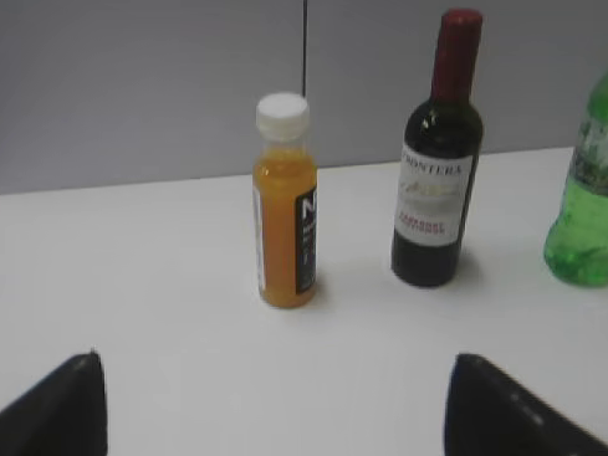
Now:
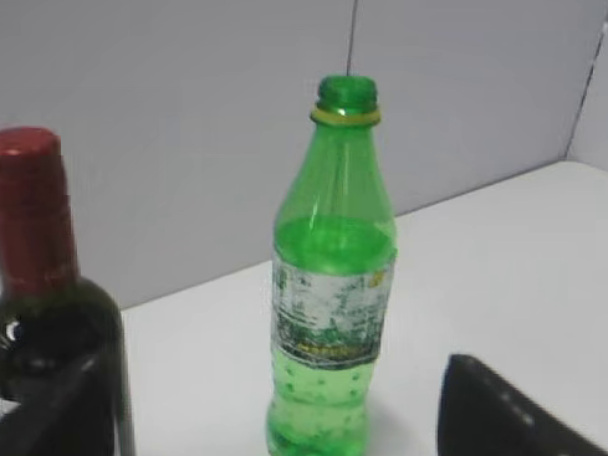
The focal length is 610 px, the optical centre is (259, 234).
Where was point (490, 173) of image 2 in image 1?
out of view
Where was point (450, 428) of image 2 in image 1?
on the gripper
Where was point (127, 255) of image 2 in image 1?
hidden
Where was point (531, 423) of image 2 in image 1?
on the gripper
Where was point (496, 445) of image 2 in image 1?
on the gripper
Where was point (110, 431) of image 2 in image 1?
on the gripper
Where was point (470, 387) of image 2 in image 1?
on the gripper
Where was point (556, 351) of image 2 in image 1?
out of view
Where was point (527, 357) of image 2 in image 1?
out of view
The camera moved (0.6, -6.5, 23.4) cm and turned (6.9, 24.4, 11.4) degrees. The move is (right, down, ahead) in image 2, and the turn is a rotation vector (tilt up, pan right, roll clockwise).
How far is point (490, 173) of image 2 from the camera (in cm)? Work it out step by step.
Same point in image 1: out of view, so can't triangulate
Depth: about 74.0 cm
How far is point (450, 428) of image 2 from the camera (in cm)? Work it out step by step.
Same point in image 1: it moves with the camera, so can't triangulate
Depth: about 11.2 cm
